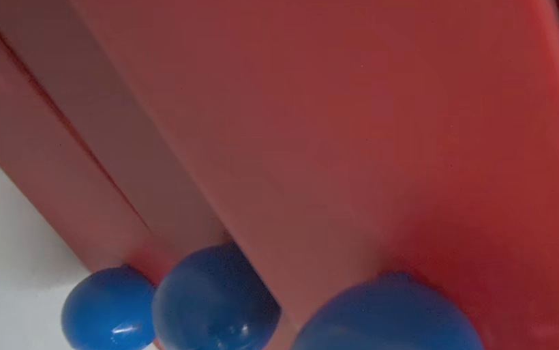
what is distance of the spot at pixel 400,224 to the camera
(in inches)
Maybe 2.8 inches.

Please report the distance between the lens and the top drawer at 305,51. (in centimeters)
About 6.4 centimeters from the camera.

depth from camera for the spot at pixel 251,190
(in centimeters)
Depth: 8.9 centimeters.

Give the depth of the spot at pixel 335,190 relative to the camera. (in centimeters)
Roughly 7.6 centimeters.

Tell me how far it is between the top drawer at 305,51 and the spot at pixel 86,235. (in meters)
approx 0.159 meters

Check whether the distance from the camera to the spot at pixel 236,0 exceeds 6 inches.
No

